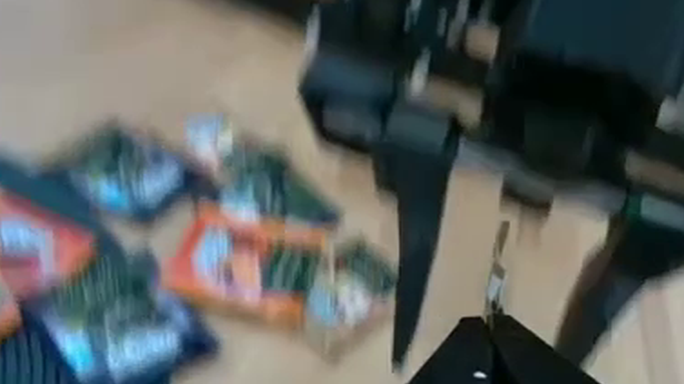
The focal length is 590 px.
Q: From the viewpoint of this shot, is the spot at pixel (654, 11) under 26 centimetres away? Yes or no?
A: yes
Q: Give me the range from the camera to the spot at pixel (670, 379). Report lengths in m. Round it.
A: 0.35 metres
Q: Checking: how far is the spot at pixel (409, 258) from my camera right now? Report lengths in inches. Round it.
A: 8 inches
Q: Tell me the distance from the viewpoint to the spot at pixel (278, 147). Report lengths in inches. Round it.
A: 17 inches
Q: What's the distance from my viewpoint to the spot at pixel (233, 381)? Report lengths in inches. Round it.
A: 11 inches
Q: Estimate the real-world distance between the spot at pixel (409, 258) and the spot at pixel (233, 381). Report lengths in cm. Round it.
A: 13 centimetres
